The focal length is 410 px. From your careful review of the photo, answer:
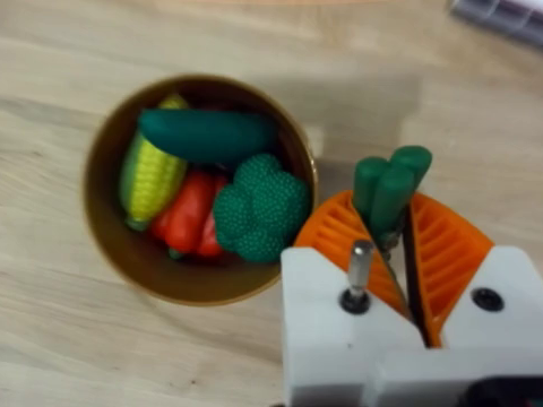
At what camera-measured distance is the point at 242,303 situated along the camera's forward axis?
35.1 cm

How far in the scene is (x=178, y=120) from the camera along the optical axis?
0.23 m

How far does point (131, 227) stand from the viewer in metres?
0.28

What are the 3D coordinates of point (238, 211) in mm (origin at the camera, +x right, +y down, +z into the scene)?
(-20, 5, 252)

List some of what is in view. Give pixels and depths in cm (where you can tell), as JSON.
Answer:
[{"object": "green vegetable stem", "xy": [391, 192]}, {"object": "bucket", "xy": [112, 242], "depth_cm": 25.8}]

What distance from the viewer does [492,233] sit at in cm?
33.7

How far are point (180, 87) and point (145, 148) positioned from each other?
43mm

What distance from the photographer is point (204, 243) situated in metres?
0.28

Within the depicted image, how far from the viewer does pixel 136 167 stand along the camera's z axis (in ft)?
0.85

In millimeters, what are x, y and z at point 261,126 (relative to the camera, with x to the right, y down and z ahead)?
(-6, -49, 262)

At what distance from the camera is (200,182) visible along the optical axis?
0.910 feet

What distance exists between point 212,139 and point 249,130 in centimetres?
2.7

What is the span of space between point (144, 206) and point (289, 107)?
0.15 meters

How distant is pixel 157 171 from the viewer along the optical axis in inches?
10.14
